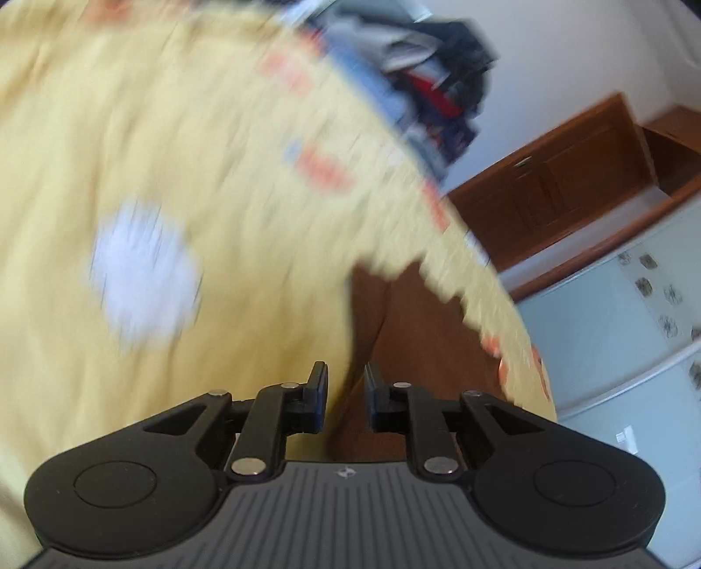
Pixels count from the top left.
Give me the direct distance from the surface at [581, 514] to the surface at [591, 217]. 312.8 centimetres
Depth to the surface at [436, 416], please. Roughly 8.1 centimetres from the viewpoint.
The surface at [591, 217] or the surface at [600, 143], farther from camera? The surface at [591, 217].
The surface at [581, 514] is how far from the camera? That's 3.7 centimetres.
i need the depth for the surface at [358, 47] Maybe 147.0 centimetres.
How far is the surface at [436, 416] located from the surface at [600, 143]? Best guess: 293.3 centimetres.
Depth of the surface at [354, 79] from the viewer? The surface at [354, 79] sits about 80.2 centimetres away.
